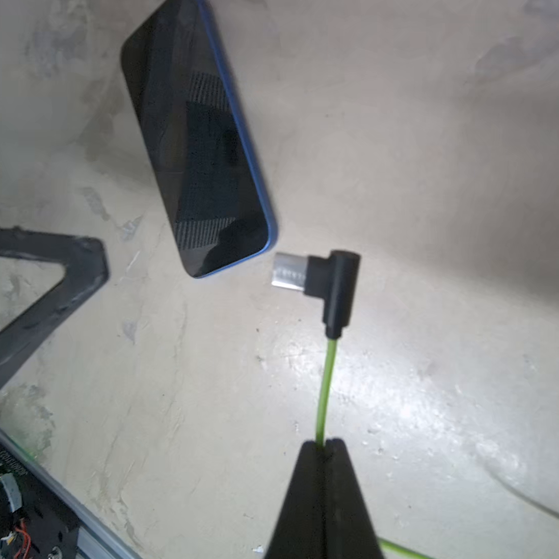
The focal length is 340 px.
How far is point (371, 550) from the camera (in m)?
0.061
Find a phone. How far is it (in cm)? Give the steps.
Location: (173, 62)
Endpoints: (157, 9), (236, 263)
Span in the image = sqrt((236 - 157)^2 + (263 - 9)^2) = 266 px
Real span ≈ 15.5 cm
Depth = focal length * real span / span in the image = 340 * 15.5 / 266 = 19.8 cm
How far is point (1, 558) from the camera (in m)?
0.362
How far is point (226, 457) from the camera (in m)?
0.236
